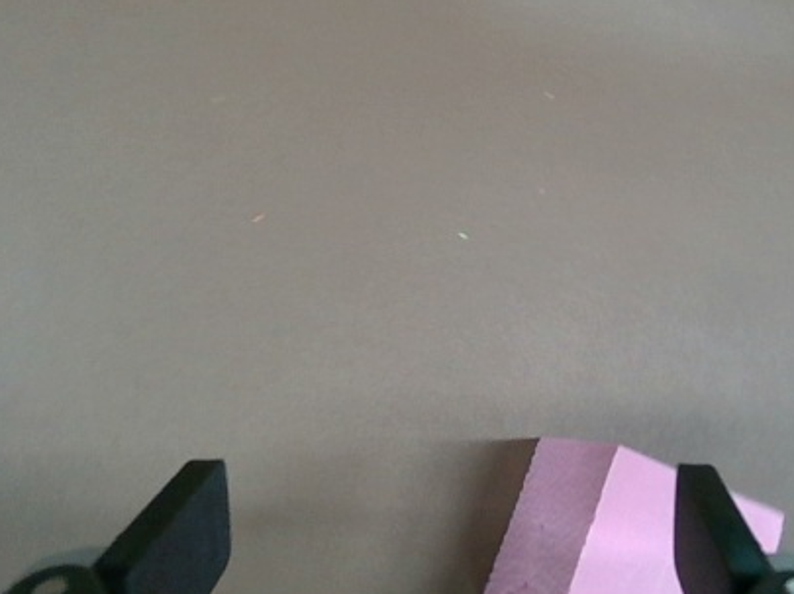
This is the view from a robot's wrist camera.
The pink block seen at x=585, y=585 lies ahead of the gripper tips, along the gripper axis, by 41 millimetres.
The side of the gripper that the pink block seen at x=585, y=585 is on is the right.
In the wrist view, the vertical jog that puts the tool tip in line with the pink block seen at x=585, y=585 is 42 millimetres down.
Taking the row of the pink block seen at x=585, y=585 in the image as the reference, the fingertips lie above it.
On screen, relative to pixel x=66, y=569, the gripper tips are higher.
